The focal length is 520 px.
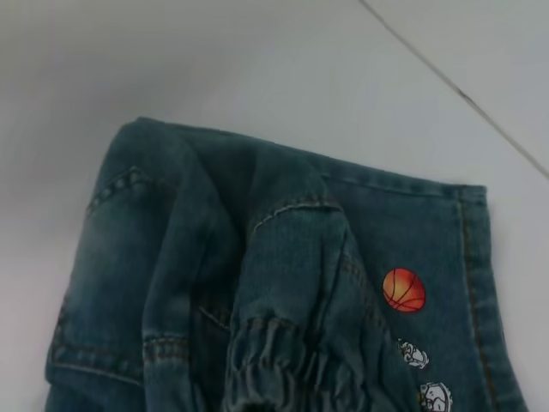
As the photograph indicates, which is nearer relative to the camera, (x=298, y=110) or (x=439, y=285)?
(x=439, y=285)

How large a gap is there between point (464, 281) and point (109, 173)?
21.9cm

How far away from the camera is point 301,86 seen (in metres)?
0.386

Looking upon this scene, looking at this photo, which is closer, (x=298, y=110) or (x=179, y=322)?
(x=179, y=322)

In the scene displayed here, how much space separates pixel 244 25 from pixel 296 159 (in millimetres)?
153

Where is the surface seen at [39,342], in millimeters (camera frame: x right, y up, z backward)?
(-127, -71, -278)

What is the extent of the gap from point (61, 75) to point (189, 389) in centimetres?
24.2

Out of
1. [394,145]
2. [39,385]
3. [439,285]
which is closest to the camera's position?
[39,385]

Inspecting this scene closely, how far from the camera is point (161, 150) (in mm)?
295

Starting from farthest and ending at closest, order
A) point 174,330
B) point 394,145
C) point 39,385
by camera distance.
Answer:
point 394,145, point 39,385, point 174,330

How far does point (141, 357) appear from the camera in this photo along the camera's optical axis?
235 mm

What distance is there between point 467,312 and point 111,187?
0.715 feet

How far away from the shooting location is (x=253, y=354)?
0.231 metres

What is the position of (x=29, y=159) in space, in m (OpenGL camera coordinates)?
(-0.155, 0.030, -0.325)

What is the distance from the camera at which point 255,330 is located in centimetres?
23.7

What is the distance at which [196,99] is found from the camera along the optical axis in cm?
36.6

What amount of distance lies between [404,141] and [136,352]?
239 millimetres

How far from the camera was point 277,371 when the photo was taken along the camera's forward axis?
226 millimetres

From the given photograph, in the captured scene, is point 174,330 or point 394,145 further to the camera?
point 394,145

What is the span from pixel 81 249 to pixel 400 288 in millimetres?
182

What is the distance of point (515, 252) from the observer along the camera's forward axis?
351mm

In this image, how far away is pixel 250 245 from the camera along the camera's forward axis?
27.7 cm

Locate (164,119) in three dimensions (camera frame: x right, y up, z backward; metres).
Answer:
(-0.078, 0.060, -0.355)
